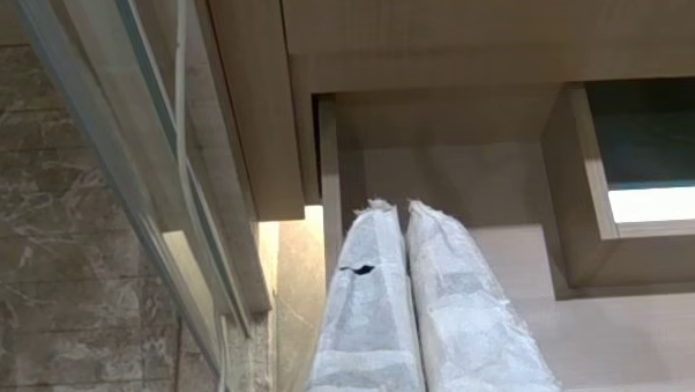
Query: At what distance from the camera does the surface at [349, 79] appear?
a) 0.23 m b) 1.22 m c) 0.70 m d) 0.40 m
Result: c
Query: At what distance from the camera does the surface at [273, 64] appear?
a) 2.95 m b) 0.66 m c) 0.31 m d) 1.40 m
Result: b
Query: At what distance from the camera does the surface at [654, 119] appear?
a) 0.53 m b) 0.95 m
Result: b
